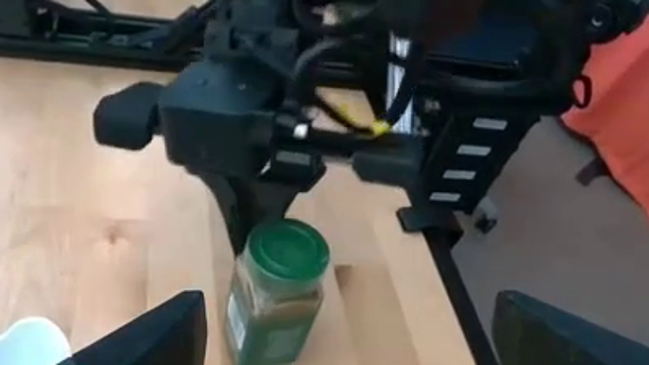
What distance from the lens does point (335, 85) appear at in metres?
0.610

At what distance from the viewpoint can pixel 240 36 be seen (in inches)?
10.47

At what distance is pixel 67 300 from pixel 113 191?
10.6 cm

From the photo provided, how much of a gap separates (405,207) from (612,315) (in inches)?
57.36

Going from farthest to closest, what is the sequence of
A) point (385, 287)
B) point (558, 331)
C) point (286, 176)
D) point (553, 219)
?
point (553, 219) > point (385, 287) > point (286, 176) > point (558, 331)

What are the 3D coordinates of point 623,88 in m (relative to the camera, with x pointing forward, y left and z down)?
(2.139, -1.160, -0.359)

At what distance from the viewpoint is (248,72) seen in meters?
0.253

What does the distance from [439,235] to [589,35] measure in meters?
0.336

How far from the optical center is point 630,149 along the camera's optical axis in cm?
213.3

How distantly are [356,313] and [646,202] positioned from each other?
6.792 feet

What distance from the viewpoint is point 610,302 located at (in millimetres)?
1671

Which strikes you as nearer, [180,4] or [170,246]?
[170,246]

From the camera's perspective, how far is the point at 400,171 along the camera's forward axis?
270mm

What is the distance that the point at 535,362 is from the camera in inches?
3.50

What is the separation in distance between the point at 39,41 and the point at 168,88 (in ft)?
1.129

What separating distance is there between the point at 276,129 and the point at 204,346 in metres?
0.142

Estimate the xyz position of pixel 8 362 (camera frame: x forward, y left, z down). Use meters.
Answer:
(0.256, 0.163, 0.093)

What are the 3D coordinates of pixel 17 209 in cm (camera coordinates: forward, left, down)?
(38.0, 22.9, 2.0)

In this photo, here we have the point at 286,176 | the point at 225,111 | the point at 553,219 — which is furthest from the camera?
the point at 553,219

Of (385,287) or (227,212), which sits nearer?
(227,212)

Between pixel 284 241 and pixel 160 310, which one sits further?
pixel 284 241

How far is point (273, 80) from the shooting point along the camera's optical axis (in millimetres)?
248

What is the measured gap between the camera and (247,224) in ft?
1.039
